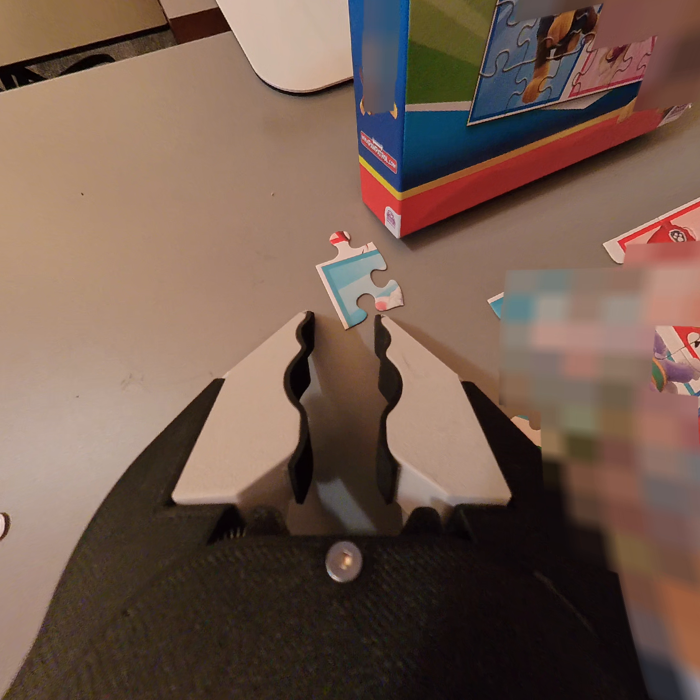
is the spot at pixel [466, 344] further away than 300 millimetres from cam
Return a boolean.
false

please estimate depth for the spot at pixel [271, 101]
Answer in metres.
0.181 metres

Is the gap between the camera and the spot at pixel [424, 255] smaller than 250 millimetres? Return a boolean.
true

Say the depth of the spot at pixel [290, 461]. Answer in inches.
2.8 inches

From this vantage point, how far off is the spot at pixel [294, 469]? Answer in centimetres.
7.0 centimetres

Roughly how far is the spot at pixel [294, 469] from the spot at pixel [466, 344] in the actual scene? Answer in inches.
4.5 inches

